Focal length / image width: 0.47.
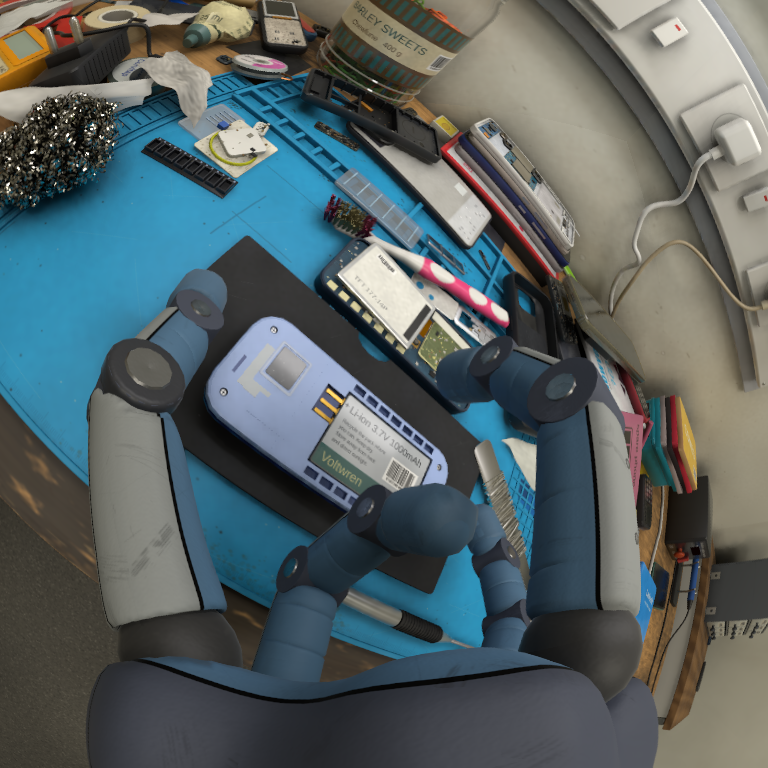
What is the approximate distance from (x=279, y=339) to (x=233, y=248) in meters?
0.054

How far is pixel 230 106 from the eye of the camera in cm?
16.8

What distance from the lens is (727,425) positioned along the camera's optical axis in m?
0.403

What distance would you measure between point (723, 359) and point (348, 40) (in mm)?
577

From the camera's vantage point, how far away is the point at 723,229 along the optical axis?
0.730 feet

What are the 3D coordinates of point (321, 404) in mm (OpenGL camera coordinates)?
(-25, -8, -145)

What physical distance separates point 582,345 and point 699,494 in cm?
45.1

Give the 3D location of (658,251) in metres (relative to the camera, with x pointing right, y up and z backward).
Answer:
(0.290, 0.140, -0.284)

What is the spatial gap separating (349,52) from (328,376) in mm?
271

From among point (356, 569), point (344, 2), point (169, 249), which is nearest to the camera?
point (356, 569)

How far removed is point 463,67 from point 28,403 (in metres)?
0.431

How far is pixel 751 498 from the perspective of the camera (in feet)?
1.520

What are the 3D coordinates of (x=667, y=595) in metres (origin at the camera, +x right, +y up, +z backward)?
(0.549, -0.410, -0.455)

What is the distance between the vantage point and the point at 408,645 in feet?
0.498

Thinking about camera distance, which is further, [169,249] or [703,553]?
[703,553]

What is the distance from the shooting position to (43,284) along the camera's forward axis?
9.6 cm

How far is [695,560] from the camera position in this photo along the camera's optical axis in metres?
0.490

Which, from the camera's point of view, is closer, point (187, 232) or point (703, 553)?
point (187, 232)

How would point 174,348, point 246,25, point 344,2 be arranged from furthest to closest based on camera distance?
point 344,2
point 246,25
point 174,348

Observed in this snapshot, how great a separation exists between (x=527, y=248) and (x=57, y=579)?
1061 millimetres

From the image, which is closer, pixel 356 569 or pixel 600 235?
pixel 356 569

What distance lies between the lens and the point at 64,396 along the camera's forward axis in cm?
9.7

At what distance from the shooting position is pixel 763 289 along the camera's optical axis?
224 mm
